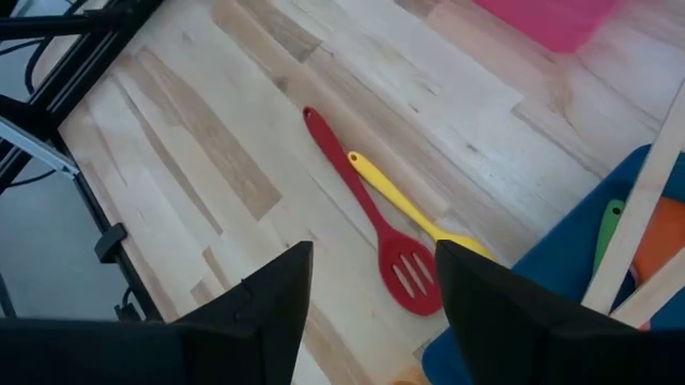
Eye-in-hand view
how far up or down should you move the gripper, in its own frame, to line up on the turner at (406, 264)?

Go 14.0 centimetres down.

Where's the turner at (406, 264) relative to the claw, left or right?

Right for the turner at (406, 264).

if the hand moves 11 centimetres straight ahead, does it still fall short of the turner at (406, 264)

yes

